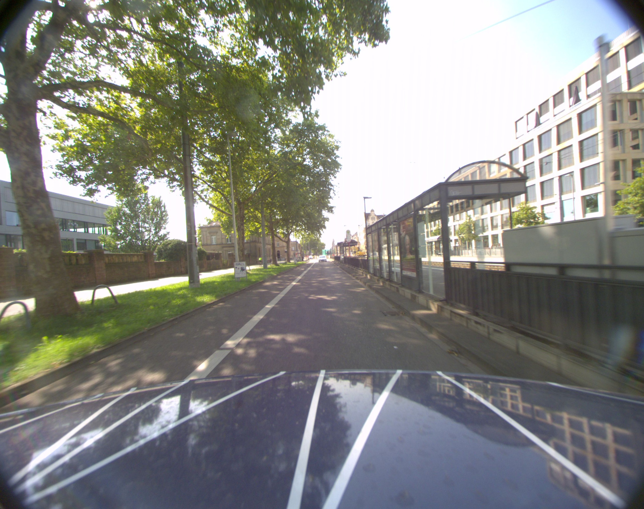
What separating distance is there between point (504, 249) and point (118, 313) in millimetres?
9556

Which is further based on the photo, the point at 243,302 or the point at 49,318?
the point at 243,302

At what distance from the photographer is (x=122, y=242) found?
1353 inches

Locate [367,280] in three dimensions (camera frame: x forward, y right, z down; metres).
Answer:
(12.32, 2.39, 1.28)

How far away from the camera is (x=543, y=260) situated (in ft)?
8.60

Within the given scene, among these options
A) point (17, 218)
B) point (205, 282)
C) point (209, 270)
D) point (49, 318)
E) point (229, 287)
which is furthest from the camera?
point (209, 270)

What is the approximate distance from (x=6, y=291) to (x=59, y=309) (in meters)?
10.6

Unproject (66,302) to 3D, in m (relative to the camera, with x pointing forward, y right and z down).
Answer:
(5.72, -6.50, 1.16)

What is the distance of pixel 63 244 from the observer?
43.5 m

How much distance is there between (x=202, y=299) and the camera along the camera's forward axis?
8.45 metres

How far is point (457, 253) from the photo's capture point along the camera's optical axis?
29964 millimetres

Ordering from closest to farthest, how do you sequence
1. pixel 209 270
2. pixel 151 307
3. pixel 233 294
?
pixel 151 307
pixel 233 294
pixel 209 270

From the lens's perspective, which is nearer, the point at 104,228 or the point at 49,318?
the point at 49,318

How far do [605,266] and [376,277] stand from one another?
29.3 ft

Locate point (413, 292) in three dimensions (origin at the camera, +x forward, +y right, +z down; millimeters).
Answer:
(6502, 2580, 1020)

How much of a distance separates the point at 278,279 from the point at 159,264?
1388 centimetres

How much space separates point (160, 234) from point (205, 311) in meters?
35.6

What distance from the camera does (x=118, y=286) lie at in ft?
52.4

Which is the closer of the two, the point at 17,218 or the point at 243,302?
the point at 17,218

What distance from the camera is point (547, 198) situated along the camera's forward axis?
35.5 metres

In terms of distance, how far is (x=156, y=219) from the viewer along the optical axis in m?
35.9

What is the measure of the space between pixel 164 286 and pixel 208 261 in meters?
16.9

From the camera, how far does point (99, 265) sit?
15.8m
